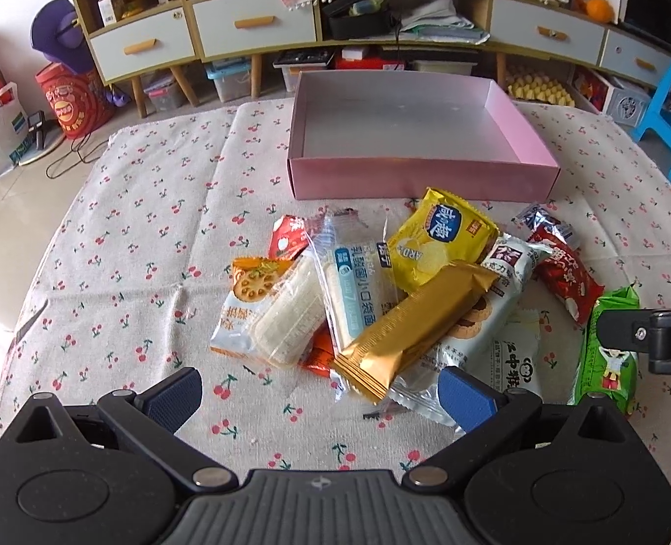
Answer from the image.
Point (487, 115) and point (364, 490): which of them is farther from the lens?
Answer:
point (487, 115)
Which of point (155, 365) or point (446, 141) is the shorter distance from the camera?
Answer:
point (155, 365)
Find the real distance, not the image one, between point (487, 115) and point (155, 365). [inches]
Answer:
18.0
